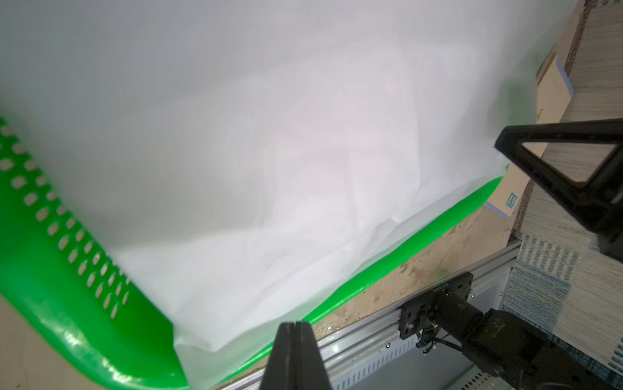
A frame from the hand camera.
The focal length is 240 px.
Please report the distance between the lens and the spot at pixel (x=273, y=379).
6.6 cm.

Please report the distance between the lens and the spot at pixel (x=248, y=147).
9.7 cm.

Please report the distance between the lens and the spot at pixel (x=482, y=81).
15.1 cm.

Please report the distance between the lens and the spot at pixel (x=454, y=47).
12.7 cm.

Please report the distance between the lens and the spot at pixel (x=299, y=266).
13.2 cm.

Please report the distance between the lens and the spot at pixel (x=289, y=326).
8.7 cm.

